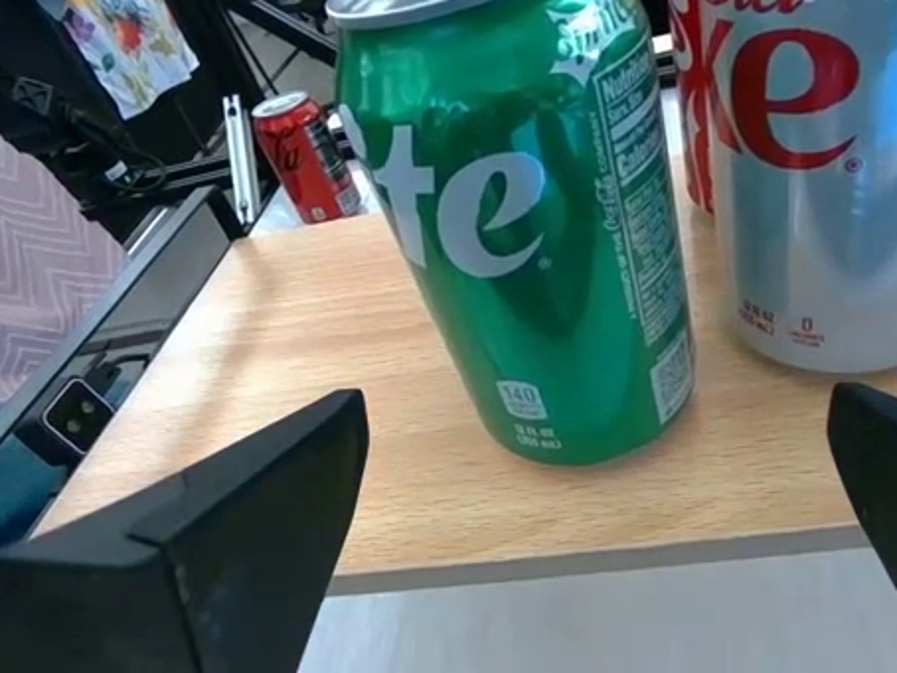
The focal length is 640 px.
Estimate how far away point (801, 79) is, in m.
0.130
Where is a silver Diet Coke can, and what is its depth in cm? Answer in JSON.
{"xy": [854, 54], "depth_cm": 12.4}
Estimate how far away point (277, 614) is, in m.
0.078
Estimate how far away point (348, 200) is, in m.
0.646
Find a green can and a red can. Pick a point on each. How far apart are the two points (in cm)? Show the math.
Green can: at (504, 123), depth: about 11.1 cm
Red can: at (289, 119), depth: about 58.4 cm
Offset in the image plane: about 26.6 cm
Depth offset = 58.4 - 11.1 = 47.3 cm
Total distance = sqrt(offset in the image plane^2 + depth offset^2) = sqrt(26.6^2 + 47.3^2) = 54.3 cm
